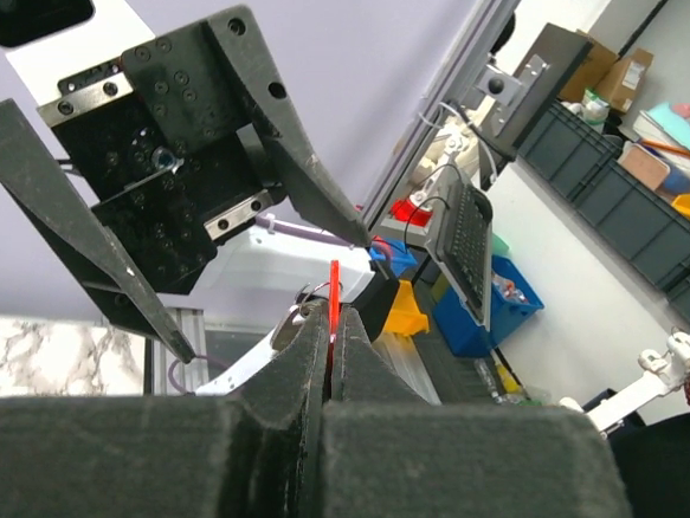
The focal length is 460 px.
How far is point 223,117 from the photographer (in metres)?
0.225

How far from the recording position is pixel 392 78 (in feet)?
2.194

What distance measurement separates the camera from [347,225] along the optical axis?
195 millimetres

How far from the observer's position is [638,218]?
2049mm

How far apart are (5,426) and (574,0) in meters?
3.141

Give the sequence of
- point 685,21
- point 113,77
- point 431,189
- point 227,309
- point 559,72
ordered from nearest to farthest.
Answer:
point 113,77, point 559,72, point 431,189, point 227,309, point 685,21

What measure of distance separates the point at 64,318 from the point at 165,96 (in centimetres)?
72.4

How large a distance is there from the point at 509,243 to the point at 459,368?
0.811m

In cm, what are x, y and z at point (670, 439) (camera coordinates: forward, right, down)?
(92.8, 67.1, 37.2)

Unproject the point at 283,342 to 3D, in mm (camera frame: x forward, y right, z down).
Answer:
(542, -71, 97)

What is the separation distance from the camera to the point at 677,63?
234.1 centimetres

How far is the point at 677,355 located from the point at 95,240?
3.277 ft

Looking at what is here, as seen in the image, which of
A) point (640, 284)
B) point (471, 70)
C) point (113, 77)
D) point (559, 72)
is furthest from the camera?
point (640, 284)

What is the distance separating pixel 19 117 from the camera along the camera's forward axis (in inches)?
6.81

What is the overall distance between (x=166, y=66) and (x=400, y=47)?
0.504 m

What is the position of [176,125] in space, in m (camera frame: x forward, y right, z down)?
(0.216, -0.078, -0.062)

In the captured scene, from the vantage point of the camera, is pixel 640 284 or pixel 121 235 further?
pixel 640 284

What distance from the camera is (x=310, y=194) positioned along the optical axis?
8.21 inches

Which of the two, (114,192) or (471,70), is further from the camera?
(471,70)

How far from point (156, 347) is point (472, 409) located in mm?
856

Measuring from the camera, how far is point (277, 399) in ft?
0.254

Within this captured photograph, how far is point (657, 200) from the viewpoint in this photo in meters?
1.977

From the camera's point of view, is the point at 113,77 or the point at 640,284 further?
the point at 640,284
